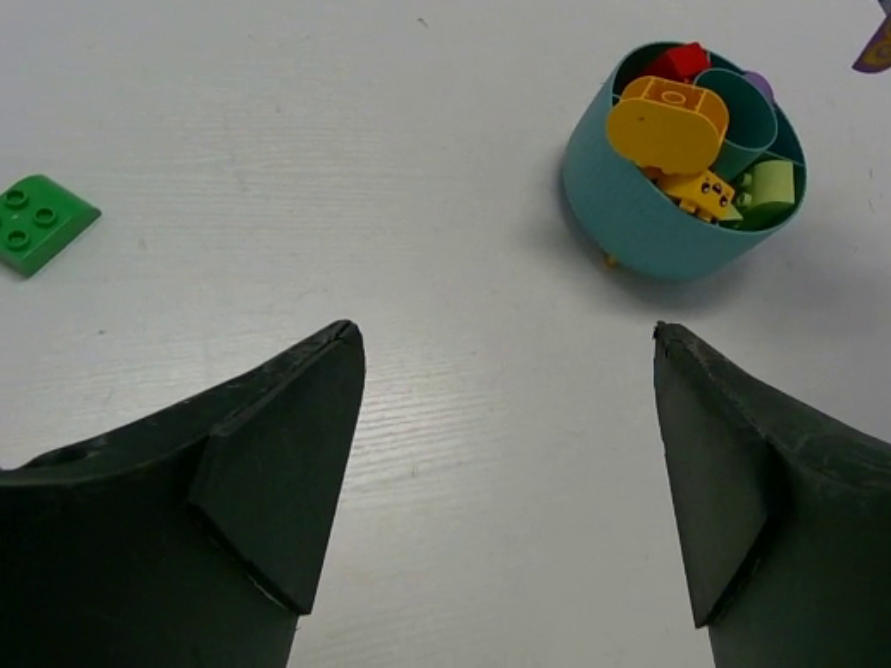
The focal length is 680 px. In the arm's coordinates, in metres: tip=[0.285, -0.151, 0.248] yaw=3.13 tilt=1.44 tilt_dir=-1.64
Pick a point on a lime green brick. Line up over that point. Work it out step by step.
Lime green brick: at (40, 216)
Spot straight below the gripper: (333, 519)
Gap right in the image ≈ -0.165 m
Gap up in the image ≈ 0.126 m
Image right, in the arm's axes = (cos(yaw), sin(yaw)) = (cos(3.13), sin(3.13)) = (-1.000, 0.012)
Image up, in the arm's axes = (-sin(yaw), cos(yaw)) = (-0.012, -1.000)
Move = gap right × image right + gap up × image up = -0.165 × (-1.000, 0.012) + 0.126 × (-0.012, -1.000) = (0.163, -0.128) m
New position = tip + move = (0.285, -0.151) + (0.163, -0.128) = (0.448, -0.279) m
Distance to move = √(0.163² + (-0.128)²) = 0.207 m
Lined up before moving (within 0.02 m)? 0.207 ≥ 0.02, so no
